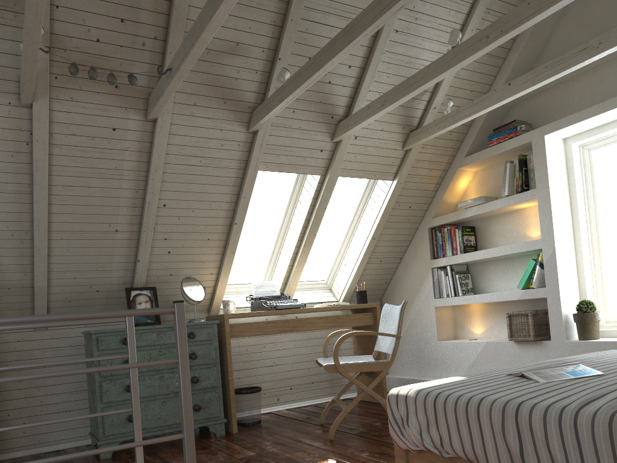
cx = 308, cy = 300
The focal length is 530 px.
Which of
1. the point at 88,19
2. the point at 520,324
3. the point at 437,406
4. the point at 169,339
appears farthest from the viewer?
the point at 520,324

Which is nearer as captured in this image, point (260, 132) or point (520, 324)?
point (260, 132)

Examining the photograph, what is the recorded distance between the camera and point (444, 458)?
1.79 m

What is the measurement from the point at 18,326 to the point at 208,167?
149 centimetres

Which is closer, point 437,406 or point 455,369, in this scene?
point 437,406

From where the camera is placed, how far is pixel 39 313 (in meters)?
3.41

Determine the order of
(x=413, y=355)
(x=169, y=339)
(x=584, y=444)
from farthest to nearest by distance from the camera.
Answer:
(x=413, y=355) > (x=169, y=339) > (x=584, y=444)

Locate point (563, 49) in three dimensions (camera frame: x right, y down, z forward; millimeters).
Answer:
(1674, -1648, 3476)

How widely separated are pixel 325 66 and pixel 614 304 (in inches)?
95.3

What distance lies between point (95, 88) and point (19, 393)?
1995mm

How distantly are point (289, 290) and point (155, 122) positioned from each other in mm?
1767

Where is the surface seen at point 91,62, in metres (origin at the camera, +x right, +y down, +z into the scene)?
(-1.06, -1.16, 2.58)

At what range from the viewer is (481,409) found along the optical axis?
1.56m

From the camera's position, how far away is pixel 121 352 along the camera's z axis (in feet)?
10.6

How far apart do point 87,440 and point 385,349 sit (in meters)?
2.10

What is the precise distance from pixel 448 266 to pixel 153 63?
8.52 feet

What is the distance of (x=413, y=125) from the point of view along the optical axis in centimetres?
368

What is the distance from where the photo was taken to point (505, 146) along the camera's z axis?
3669 millimetres

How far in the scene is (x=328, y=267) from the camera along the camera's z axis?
4.72m

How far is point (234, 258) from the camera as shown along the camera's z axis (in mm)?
3781

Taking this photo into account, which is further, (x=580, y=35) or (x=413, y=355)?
(x=413, y=355)

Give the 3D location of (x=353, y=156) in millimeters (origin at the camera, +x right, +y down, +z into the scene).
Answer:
(309, -992, 3652)

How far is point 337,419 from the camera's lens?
10.3 feet
